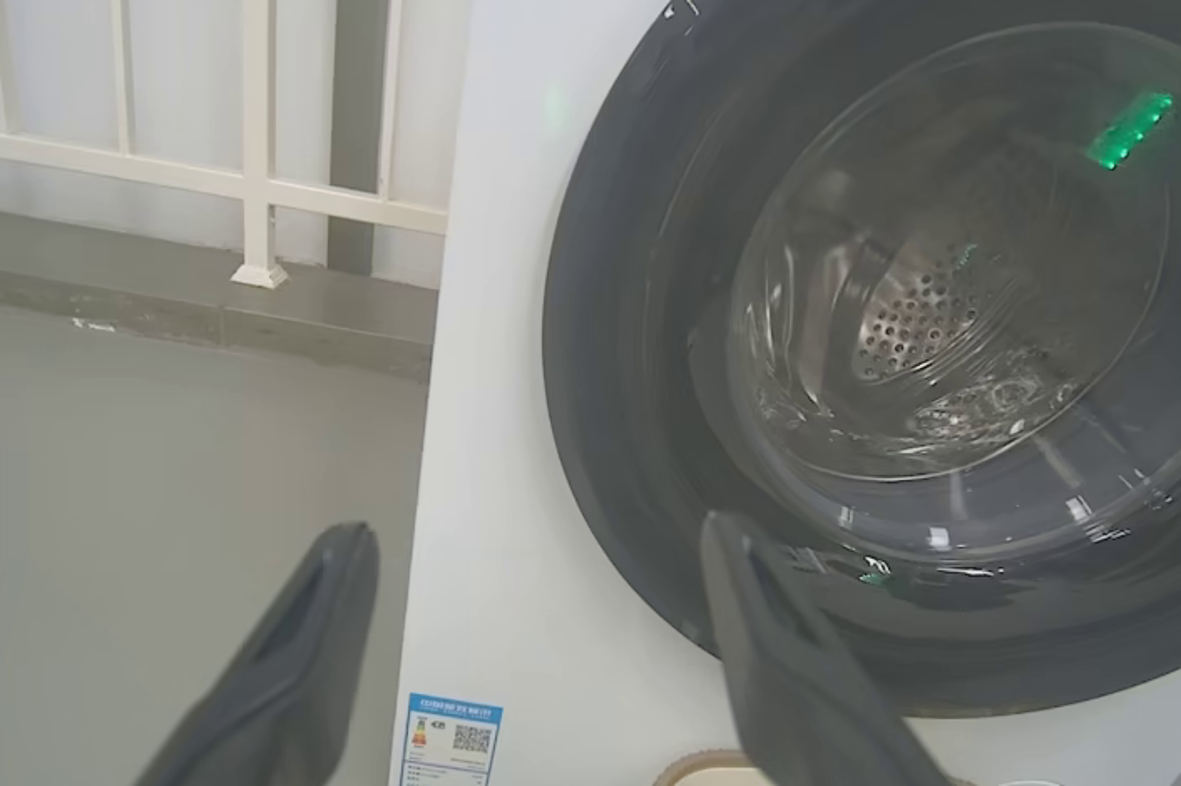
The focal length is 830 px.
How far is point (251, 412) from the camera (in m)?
1.075
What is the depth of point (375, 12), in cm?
106.7
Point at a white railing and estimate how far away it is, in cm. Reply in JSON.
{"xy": [240, 179], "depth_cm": 117.6}
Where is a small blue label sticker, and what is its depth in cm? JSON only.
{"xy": [449, 751], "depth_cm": 57.7}
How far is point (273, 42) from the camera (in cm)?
107.4
